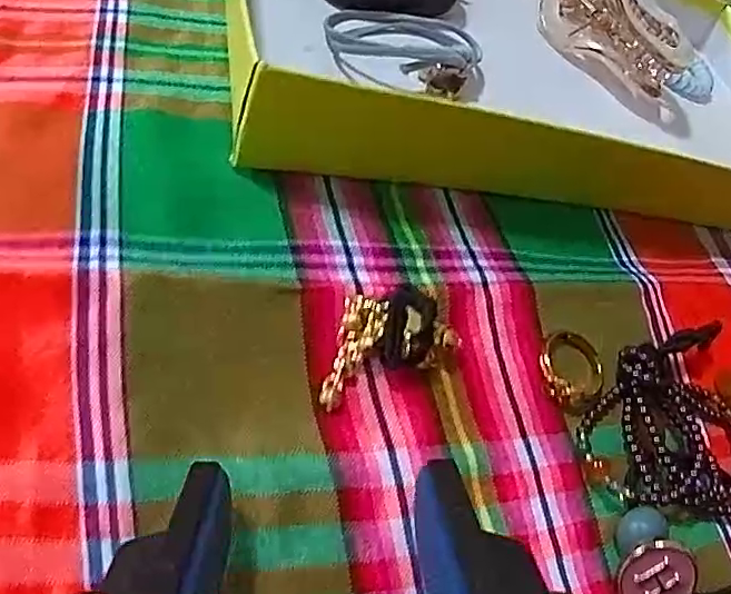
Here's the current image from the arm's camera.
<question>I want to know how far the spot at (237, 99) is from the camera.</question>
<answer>Estimated at 176 mm.</answer>
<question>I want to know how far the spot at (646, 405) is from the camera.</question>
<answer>Estimated at 178 mm.</answer>
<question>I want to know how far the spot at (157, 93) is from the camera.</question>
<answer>Estimated at 186 mm.</answer>
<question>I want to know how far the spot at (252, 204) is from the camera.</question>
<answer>Estimated at 175 mm.</answer>
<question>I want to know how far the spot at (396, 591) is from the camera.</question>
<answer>Estimated at 133 mm.</answer>
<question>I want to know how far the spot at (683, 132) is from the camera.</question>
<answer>Estimated at 277 mm.</answer>
